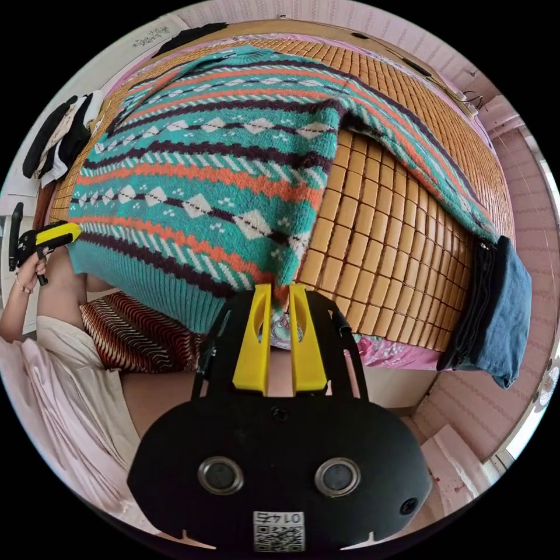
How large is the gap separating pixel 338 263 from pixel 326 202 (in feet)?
0.252

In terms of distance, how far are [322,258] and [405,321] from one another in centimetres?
15.8

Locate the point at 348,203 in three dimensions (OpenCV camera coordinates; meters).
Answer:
(0.084, -0.104, 0.180)

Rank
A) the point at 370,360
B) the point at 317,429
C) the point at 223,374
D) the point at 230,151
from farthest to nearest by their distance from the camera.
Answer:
the point at 370,360 → the point at 230,151 → the point at 223,374 → the point at 317,429

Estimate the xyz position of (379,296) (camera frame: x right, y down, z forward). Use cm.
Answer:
(12.9, 1.2, 19.3)

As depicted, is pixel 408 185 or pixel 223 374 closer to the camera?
pixel 223 374

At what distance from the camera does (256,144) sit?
0.149 metres

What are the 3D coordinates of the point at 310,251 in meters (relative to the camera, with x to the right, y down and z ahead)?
(0.034, -0.041, 0.187)

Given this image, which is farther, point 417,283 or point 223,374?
point 417,283

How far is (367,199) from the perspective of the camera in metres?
0.178

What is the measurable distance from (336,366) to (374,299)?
163 mm

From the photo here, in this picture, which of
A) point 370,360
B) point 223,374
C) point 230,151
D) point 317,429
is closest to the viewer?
point 317,429

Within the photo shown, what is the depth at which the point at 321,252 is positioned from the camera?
0.615ft

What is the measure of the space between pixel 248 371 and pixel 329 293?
0.495ft

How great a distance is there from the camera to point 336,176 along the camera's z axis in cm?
17.6

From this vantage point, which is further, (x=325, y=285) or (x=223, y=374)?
(x=325, y=285)

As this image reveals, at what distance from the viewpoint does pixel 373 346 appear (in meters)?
0.207

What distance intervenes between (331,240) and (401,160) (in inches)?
6.65

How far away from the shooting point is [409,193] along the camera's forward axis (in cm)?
17.3

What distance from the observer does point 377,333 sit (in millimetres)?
199

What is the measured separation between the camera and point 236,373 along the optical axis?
2.44 inches

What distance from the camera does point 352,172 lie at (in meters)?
0.174

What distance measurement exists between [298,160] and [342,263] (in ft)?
0.425
